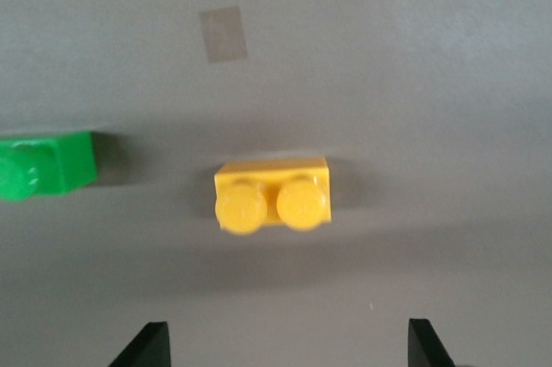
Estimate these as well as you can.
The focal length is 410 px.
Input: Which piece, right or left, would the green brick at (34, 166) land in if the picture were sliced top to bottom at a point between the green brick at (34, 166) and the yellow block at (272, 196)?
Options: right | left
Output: left
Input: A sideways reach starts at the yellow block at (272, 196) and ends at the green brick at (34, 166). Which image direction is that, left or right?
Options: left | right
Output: left
